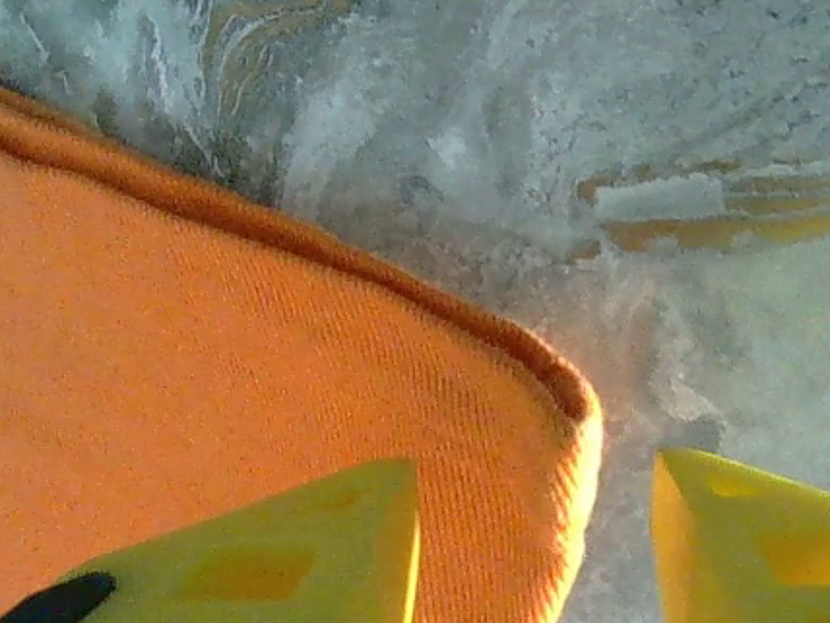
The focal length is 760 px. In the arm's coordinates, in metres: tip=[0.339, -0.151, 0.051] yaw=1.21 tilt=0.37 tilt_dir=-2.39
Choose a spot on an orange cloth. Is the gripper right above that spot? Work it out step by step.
Orange cloth: at (142, 354)
Going straight down, the gripper lands at: (594, 379)
Gap right in the picture ≈ -0.089 m
Gap up in the picture ≈ -0.007 m (measured parallel to the ground, though from here the point appears above the landing spot)
Picture right, in the arm's axes = (cos(yaw), sin(yaw)) = (cos(1.21), sin(1.21)) = (0.353, 0.936)
Picture up, in the arm's axes = (-sin(yaw), cos(yaw)) = (-0.936, 0.353)
Move = gap right × picture right + gap up × picture up = -0.089 × (0.353, 0.936) + (-0.007) × (-0.936, 0.353) = (-0.025, -0.086) m
New position = tip + move = (0.339, -0.151) + (-0.025, -0.086) = (0.314, -0.237) m
Length of the move = √((-0.025)² + (-0.086)²) = 0.090 m
Lined up (within 0.02 m)? 0.090 ≥ 0.02, so no
